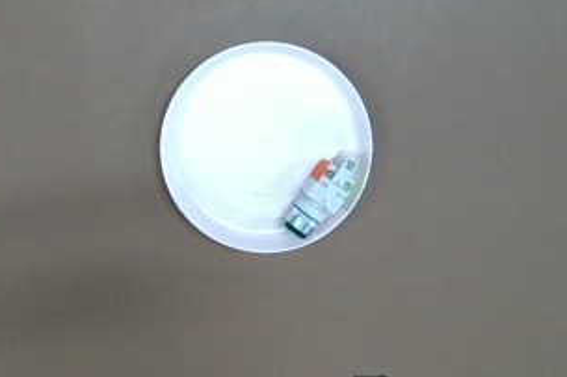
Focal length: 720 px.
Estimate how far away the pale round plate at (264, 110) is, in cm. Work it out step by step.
True size ≈ 18.5 cm
Edge pixels: (191, 222), (341, 73)
Size in the image = √((341 - 191)² + (222 - 73)²) = 211 px
Depth = focal length · true size / size in the image = 720 · 18.5 / 211 = 63.1 cm
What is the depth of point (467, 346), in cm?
65.3
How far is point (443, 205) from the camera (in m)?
0.644
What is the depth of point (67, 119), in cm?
64.4
